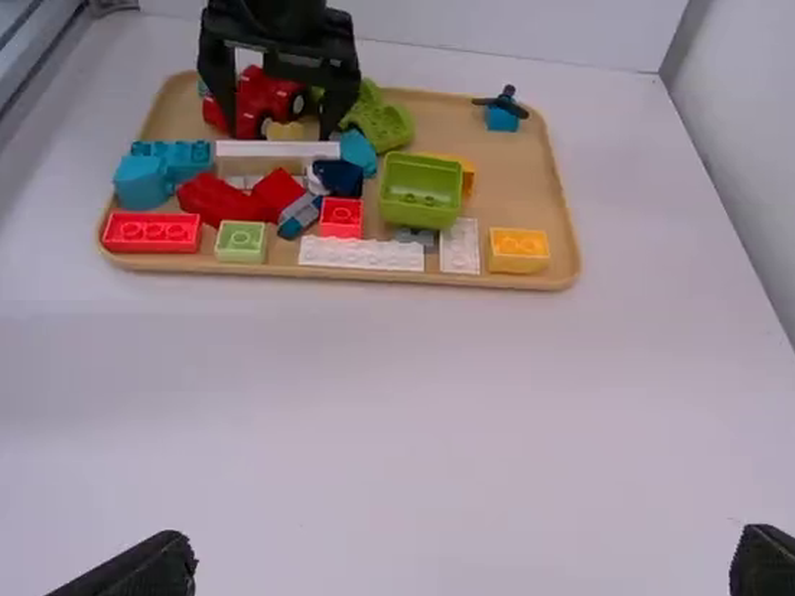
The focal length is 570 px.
Query: If the camera photo were rotated 180 degrees, which side of the green box-shaped block near x=422, y=186 would the red block near x=133, y=231 appear on: right or left?
Result: right
Query: From the camera's viewpoint, would 'go left of the red block near x=133, y=231' be a good hint for finding the yellow block near x=517, y=251?
Result: no
Query: Which direction, right or left, do you sweep the yellow block near x=517, y=251 to get it closer to the gripper, as the camera sees it?
Result: left
